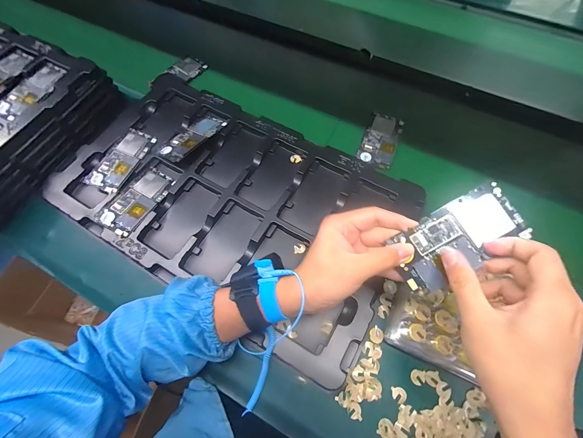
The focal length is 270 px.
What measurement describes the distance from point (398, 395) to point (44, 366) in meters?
0.387

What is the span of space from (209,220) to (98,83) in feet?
1.081

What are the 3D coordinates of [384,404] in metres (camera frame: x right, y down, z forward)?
(0.116, 0.233, 0.339)

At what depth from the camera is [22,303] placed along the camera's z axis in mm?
845

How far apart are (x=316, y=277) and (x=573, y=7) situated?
1.184 meters

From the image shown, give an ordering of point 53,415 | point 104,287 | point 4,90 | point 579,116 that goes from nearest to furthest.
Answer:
point 53,415
point 104,287
point 4,90
point 579,116

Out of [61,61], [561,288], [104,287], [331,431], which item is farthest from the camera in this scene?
[61,61]

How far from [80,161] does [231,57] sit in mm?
519

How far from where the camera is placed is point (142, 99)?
51.9 cm

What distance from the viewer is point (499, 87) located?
2.487 ft

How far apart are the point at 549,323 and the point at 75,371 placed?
40.8 cm

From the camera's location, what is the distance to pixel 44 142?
0.449 m

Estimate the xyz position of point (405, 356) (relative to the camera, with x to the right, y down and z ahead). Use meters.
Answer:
(0.152, 0.183, 0.361)

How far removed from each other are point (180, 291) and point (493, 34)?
0.954 meters

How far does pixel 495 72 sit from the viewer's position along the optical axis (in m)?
0.747

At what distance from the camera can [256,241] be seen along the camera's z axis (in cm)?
41.4

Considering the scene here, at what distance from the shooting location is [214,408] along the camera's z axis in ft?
1.540

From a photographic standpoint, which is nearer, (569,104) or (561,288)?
(561,288)

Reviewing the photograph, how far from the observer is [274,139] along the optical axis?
1.609ft

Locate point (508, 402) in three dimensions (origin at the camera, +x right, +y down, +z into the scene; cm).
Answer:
(16.2, 13.7, 20.1)

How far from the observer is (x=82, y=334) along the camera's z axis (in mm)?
303

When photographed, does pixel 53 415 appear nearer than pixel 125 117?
Yes

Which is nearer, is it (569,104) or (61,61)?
(61,61)
